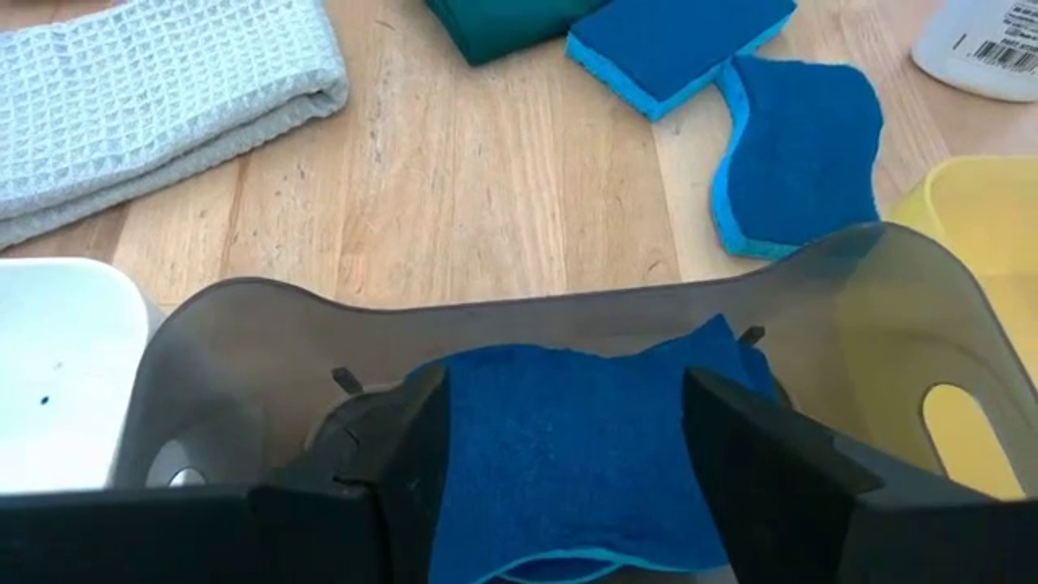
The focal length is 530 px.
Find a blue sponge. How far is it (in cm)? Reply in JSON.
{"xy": [790, 195], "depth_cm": 21.6}
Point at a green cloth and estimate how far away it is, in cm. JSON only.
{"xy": [495, 26], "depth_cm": 25.6}
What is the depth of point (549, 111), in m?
0.255
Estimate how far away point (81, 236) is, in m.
0.221
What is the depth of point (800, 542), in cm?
6.9
